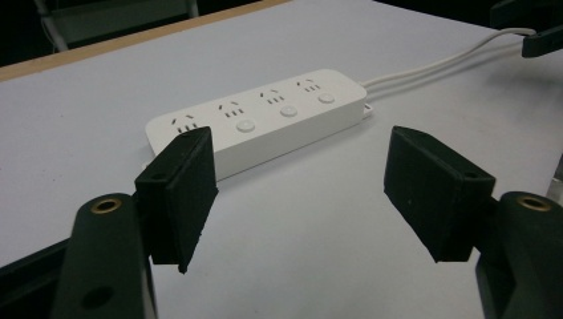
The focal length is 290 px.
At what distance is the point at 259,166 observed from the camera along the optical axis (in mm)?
246

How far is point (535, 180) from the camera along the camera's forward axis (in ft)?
0.780

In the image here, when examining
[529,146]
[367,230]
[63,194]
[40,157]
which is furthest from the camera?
[529,146]

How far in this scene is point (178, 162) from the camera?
0.083m

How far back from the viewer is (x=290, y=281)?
0.566ft

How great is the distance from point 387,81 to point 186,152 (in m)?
0.330

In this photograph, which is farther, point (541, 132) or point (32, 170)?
point (541, 132)

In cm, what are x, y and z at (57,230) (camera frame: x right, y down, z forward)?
(-15.3, 4.9, 19.6)

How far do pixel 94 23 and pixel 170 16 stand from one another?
1.514 ft

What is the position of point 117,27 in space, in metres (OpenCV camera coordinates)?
(-0.981, -0.794, 1.720)

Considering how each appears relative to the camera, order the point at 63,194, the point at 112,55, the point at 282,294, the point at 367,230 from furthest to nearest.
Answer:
the point at 112,55
the point at 63,194
the point at 367,230
the point at 282,294

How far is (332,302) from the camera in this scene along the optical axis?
0.163 m

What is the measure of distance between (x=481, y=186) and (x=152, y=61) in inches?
16.43

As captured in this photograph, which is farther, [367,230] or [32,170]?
[32,170]

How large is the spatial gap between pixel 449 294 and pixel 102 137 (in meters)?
0.304

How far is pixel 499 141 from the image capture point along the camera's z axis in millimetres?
276

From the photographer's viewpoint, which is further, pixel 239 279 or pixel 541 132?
pixel 541 132

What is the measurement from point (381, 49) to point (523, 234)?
0.426m

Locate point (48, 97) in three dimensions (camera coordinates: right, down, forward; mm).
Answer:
(-261, -69, 321)

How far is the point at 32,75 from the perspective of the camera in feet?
1.186

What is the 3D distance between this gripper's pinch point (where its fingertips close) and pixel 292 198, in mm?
110

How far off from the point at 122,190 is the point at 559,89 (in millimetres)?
493

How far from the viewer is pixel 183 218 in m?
0.080

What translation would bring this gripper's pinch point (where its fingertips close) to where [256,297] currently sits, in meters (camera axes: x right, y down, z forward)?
(-0.024, 0.073, 0.053)

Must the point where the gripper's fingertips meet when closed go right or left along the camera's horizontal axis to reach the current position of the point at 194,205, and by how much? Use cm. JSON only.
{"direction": "left", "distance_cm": 3.7}

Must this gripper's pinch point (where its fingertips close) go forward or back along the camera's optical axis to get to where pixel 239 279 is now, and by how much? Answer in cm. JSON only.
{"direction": "forward", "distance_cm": 6.0}

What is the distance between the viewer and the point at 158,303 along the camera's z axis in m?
0.162
